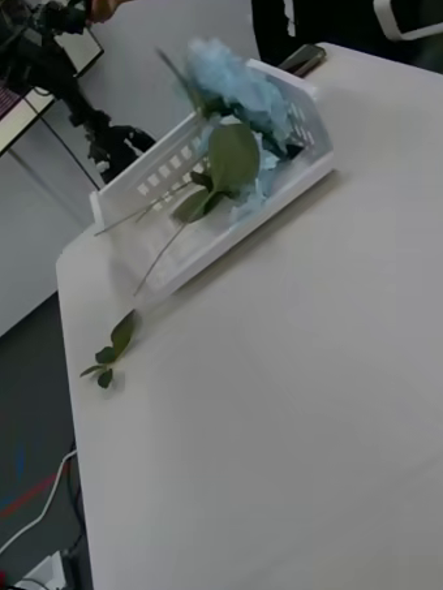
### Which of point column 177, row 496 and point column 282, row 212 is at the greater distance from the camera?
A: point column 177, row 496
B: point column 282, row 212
B

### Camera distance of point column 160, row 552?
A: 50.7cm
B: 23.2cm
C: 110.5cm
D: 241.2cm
A

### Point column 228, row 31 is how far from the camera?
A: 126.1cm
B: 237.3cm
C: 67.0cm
B

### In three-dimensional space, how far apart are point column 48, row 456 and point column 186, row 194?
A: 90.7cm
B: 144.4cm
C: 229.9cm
B

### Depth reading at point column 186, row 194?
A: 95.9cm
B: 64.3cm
A

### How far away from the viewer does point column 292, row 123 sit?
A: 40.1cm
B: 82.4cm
B

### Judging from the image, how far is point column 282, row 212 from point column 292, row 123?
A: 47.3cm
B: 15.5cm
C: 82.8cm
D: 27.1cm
B

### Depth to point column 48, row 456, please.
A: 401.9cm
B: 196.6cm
B

